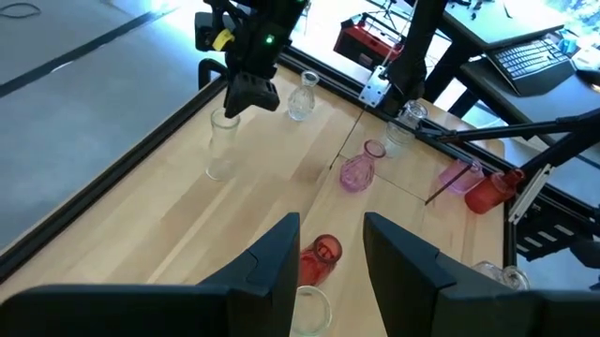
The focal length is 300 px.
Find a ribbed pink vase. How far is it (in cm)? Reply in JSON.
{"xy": [357, 173], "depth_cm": 53.6}
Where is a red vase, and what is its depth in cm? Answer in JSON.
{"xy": [494, 191], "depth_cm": 64.1}
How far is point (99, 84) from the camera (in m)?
1.673
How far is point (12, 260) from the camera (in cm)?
40.0
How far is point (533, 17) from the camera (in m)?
1.131
